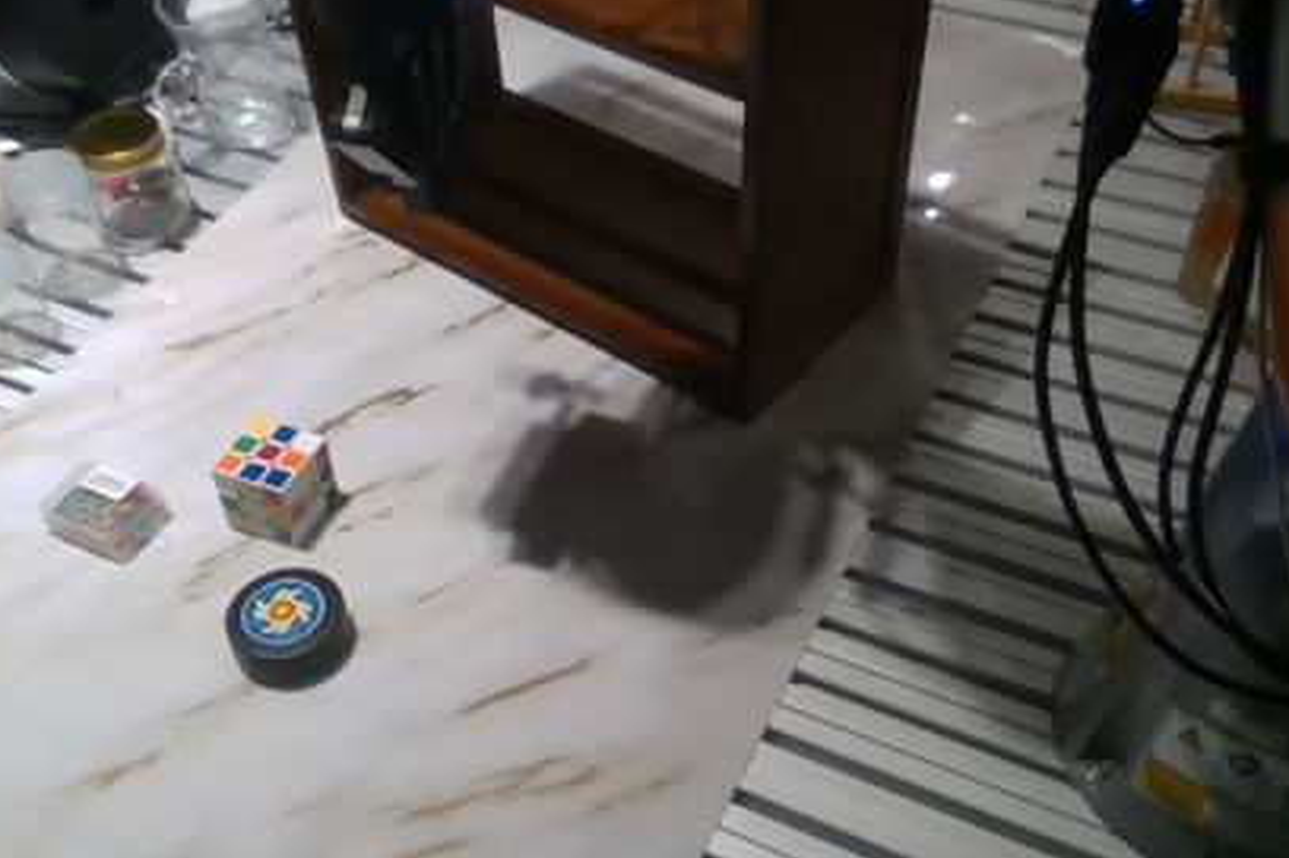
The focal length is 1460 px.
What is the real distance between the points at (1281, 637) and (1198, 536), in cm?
6.1
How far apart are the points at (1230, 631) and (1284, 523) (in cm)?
5.6
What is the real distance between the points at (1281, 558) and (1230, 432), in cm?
6.9
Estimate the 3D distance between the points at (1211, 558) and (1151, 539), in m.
0.05
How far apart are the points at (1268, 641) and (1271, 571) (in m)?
0.03
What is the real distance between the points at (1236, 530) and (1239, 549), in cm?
0.9
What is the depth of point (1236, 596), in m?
0.68
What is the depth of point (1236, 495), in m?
0.69
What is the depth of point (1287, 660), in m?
0.67
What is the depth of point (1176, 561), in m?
0.71
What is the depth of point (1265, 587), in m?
0.67
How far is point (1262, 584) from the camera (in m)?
0.67
